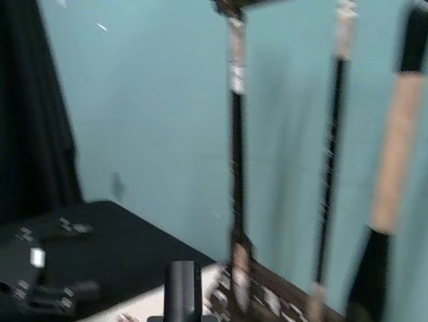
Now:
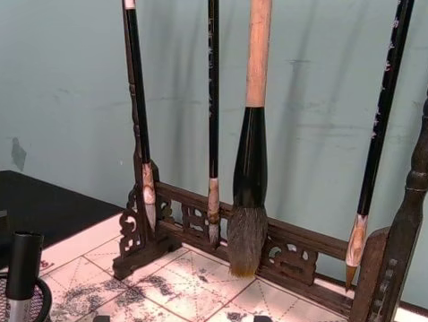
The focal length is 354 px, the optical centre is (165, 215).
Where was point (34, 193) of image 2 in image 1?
[128, 231]
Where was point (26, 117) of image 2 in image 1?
[127, 155]
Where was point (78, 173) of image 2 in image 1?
[171, 216]
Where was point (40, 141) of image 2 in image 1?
[138, 179]
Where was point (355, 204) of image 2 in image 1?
out of view
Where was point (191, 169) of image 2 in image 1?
[291, 236]
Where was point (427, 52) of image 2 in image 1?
out of view
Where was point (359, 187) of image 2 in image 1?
out of view
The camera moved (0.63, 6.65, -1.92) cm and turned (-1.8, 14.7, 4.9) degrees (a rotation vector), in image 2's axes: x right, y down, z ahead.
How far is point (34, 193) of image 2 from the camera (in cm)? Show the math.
Match in image 1: (128, 231)
Lens distortion: small
Without the rotation = (128, 231) rotated by (1.8, -14.7, -4.9) degrees = (33, 228)
Disparity in y = 228 - 193 = 35 px
Pixels from centre = 228 - 215 = 13 px
Depth = (focal length × move down - pixels from centre × move ahead) / disparity = (354 × 6.65 - 13 × (-1.92)) / 35 = (2354.1 - (-24.96)) / 35 = 2379.06 / 35 = 68.0 cm
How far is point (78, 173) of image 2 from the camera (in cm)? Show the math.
Match in image 1: (171, 216)
Lens distortion: small
Without the rotation = (171, 216) rotated by (1.8, -14.7, -4.9) degrees = (78, 208)
Disparity in y = 208 - 173 = 35 px
Pixels from centre = 208 - 215 = -7 px
Depth = (focal length × move down - pixels from centre × move ahead) / disparity = (354 × 6.65 - (-7) × (-1.92)) / 35 = (2354.1 - 13.44) / 35 = 2340.66 / 35 = 66.9 cm
